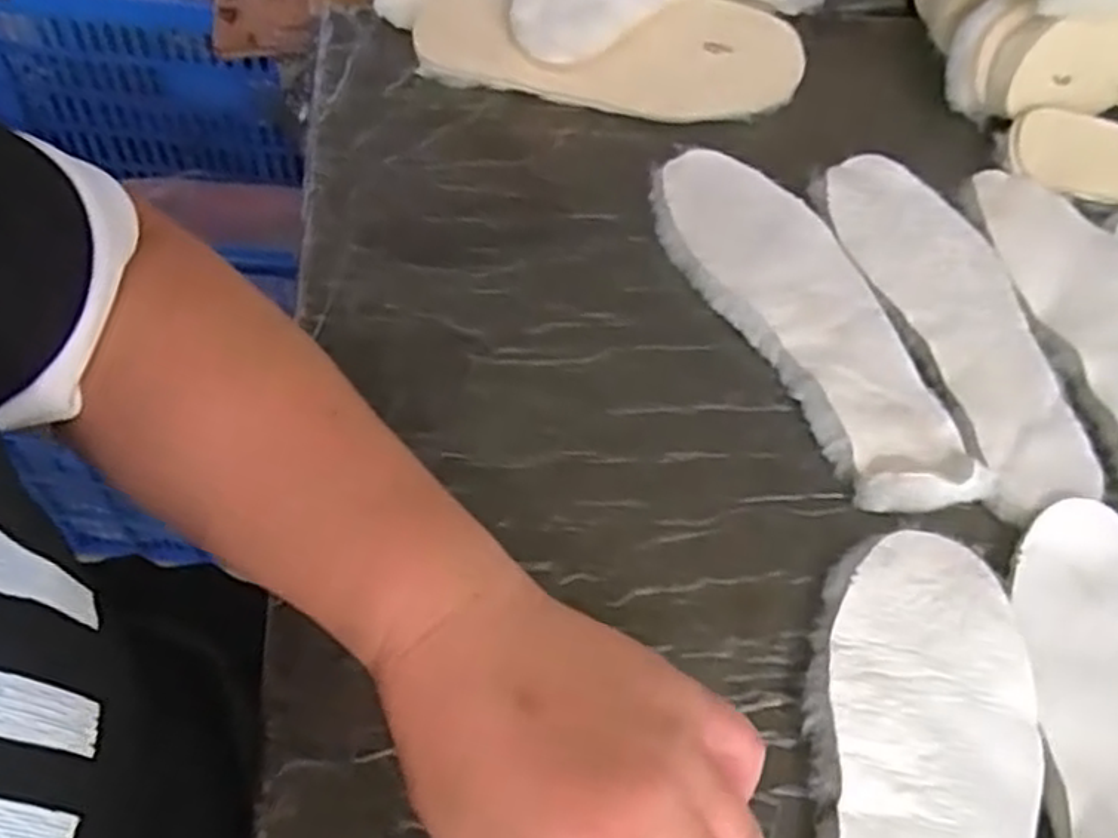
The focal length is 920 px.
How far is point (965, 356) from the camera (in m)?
0.543
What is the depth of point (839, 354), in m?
0.525
